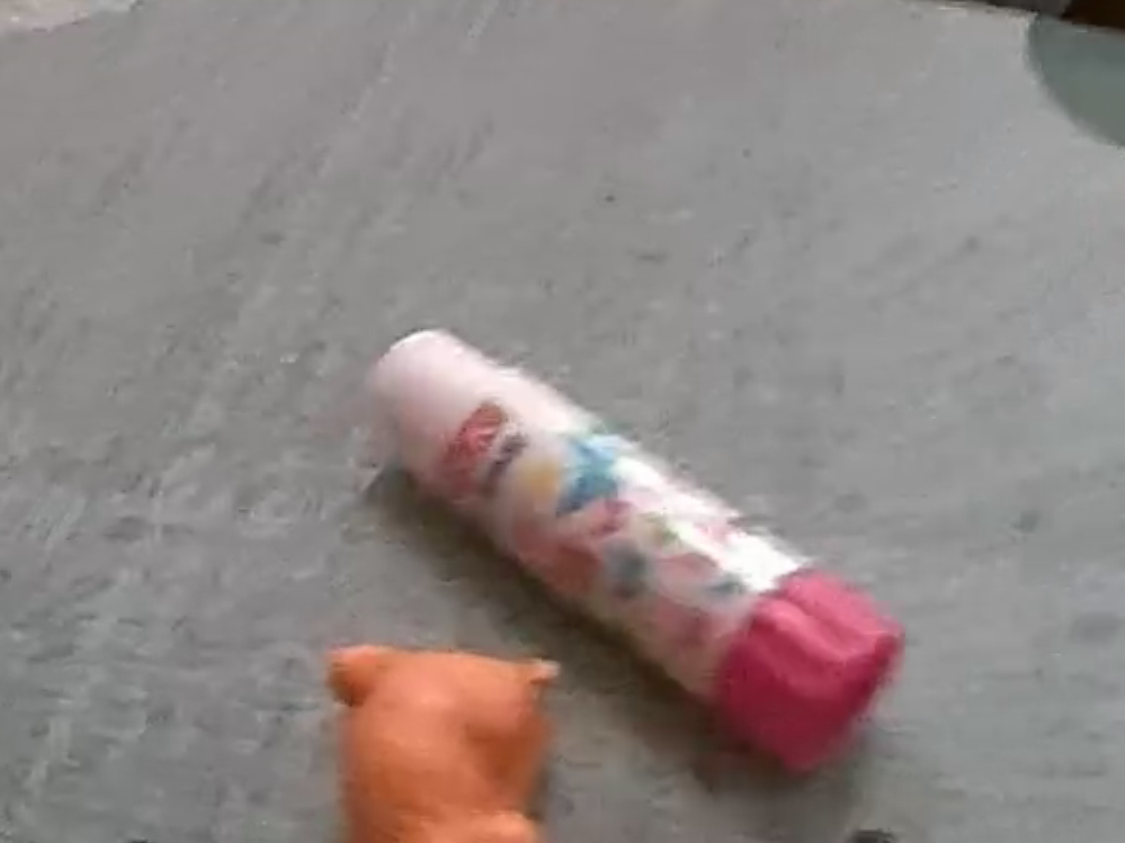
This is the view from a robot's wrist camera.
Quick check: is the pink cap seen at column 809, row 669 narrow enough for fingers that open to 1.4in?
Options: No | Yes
Yes

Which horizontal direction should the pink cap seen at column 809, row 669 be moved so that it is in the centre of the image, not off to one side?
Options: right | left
left

